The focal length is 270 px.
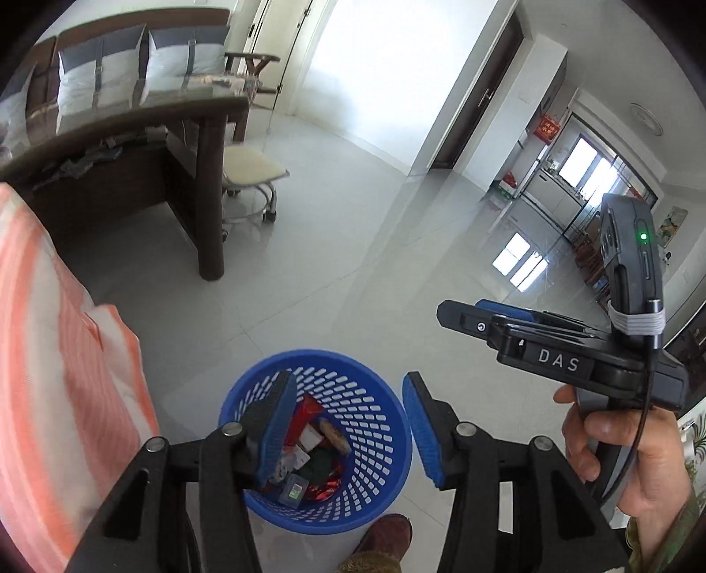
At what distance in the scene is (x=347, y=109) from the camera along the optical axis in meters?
1.867

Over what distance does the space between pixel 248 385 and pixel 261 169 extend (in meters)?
0.690

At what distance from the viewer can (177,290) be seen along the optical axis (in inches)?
24.40

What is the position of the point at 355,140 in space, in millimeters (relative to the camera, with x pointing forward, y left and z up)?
(1987, -62, 1382)

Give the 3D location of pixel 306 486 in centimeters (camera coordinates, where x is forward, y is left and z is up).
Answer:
(39.1, 7.3, -31.9)

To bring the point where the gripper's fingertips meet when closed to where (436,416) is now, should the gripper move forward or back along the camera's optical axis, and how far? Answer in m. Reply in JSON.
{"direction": "back", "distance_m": 0.046}

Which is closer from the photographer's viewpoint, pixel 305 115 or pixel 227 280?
pixel 227 280

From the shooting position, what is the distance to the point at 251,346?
611 millimetres

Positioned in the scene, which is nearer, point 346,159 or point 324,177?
point 324,177

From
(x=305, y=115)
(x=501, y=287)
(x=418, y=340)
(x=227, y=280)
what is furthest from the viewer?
(x=305, y=115)

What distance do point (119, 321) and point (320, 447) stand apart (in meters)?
0.406

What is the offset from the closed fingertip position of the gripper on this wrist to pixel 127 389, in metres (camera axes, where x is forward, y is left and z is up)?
(0.026, 0.178, -0.034)

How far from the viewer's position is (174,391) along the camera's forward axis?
0.469m

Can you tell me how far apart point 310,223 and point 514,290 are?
1162mm

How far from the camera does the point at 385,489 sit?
0.972 ft

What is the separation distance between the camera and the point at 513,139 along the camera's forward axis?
6.946 feet

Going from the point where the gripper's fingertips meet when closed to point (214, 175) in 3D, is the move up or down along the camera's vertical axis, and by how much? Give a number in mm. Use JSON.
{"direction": "up", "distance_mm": 312}

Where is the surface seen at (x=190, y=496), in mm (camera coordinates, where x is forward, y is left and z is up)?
(351, 298, -365)

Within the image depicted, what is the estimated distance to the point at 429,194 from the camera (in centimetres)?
177.5

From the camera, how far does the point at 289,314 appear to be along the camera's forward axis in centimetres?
71.2

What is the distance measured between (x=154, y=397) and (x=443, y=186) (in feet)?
7.818

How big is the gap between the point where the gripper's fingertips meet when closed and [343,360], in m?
0.261

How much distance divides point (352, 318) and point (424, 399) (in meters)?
0.690

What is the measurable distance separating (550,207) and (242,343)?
202.64 inches

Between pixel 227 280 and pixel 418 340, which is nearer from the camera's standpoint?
pixel 227 280

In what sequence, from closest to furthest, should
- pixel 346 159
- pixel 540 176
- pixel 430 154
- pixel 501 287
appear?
pixel 501 287 < pixel 346 159 < pixel 430 154 < pixel 540 176

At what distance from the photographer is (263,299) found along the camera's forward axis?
0.707 meters
